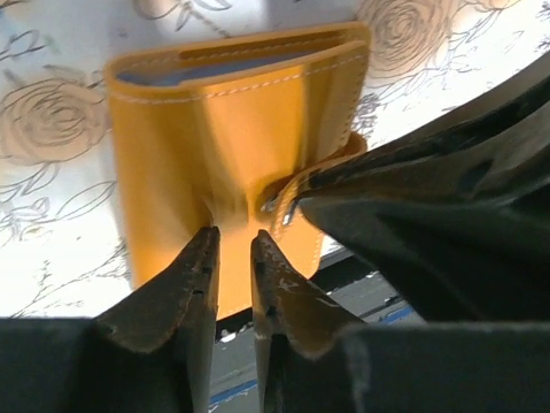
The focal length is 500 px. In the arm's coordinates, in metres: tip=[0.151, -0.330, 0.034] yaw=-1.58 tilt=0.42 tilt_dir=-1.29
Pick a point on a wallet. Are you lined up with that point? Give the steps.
Wallet: at (232, 109)
Spot straight below the gripper: (226, 225)
Offset right in the picture ~ 0.003 m
Offset up in the picture ~ 0.044 m
Picture right, in the arm's axes = (cos(yaw), sin(yaw)) = (cos(-1.58), sin(-1.58)) = (-0.009, -1.000)
Picture up, in the arm's axes = (-sin(yaw), cos(yaw)) = (1.000, -0.009)
Move = offset right * picture right + offset up * picture up = 0.003 * (-0.009, -1.000) + 0.044 * (1.000, -0.009) = (0.044, -0.003) m
Target = tip + move = (0.151, -0.330) + (0.044, -0.003) = (0.195, -0.333) m
Length of the move = sqrt(0.044**2 + (-0.003)**2) = 0.044 m
Lined up (within 0.02 m)? 0.044 >= 0.02, so no
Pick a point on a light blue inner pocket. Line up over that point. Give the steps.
Light blue inner pocket: at (208, 71)
Spot straight below the gripper: (226, 225)
Offset right in the picture ~ 0.000 m
Offset up in the picture ~ 0.049 m
Picture right, in the arm's axes = (cos(yaw), sin(yaw)) = (cos(-1.58), sin(-1.58)) = (-0.009, -1.000)
Picture up, in the arm's axes = (-sin(yaw), cos(yaw)) = (1.000, -0.009)
Move = offset right * picture right + offset up * picture up = 0.000 * (-0.009, -1.000) + 0.049 * (1.000, -0.009) = (0.049, 0.000) m
Target = tip + move = (0.151, -0.330) + (0.049, 0.000) = (0.200, -0.330) m
Length of the move = sqrt(0.049**2 + 0.000**2) = 0.049 m
Lined up already (within 0.02 m)? 0.049 >= 0.02, so no
